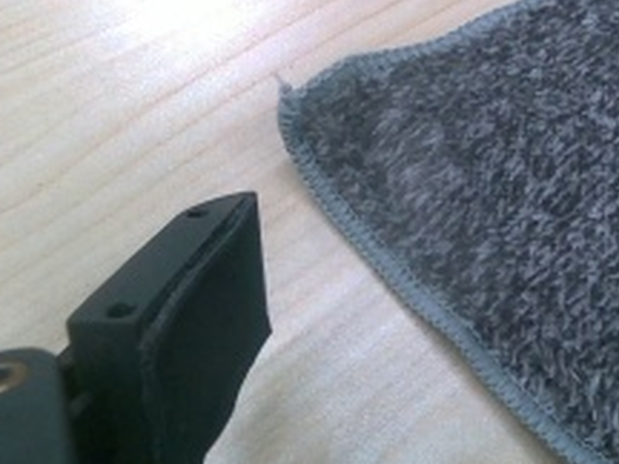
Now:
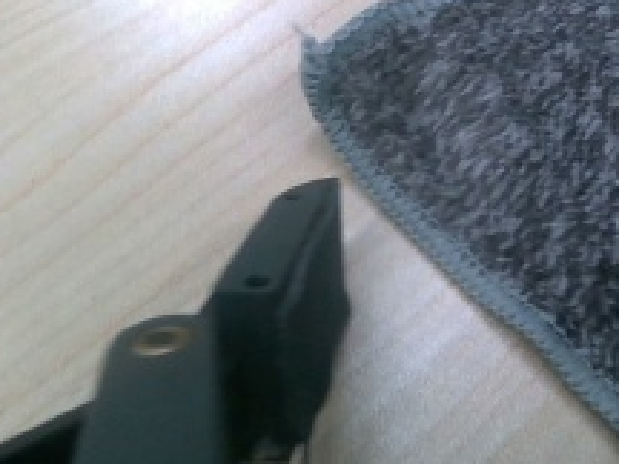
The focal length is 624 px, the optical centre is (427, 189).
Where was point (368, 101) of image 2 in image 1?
[332, 139]
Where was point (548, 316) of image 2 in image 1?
[468, 322]
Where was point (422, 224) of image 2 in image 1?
[371, 244]
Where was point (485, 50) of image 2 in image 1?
[433, 101]
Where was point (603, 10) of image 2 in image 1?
[535, 72]
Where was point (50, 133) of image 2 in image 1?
[56, 144]
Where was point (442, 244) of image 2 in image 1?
[386, 261]
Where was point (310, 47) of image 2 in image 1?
[287, 92]
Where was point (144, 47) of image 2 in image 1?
[143, 75]
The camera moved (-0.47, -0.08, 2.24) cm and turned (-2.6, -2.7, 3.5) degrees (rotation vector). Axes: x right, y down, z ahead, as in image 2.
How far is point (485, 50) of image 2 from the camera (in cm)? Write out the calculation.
Match in image 1: (433, 101)
Lens distortion: small
Without the rotation = (433, 101) rotated by (2.6, 2.7, -3.5) degrees = (456, 71)
Shift in x = 456 - 485 = -29 px
Pixels from centre = 456 - 427 = 29 px
Depth = (focal length * move right - pixels from centre * move ahead) / shift = (624 * (-0.47) - 29 * 2.24) / (-29) = (-293.28 - 64.96) / (-29) = -358.24 / (-29) = 12.4 cm
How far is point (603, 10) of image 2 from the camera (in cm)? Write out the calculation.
Match in image 1: (535, 72)
Lens distortion: small
Without the rotation = (535, 72) rotated by (2.6, 2.7, -3.5) degrees = (558, 34)
Shift in x = 558 - 603 = -45 px
Pixels from centre = 558 - 427 = 131 px
Depth = (focal length * move right - pixels from centre * move ahead) / shift = (624 * (-0.47) - 131 * 2.24) / (-45) = (-293.28 - 293.44) / (-45) = -586.72 / (-45) = 13.0 cm
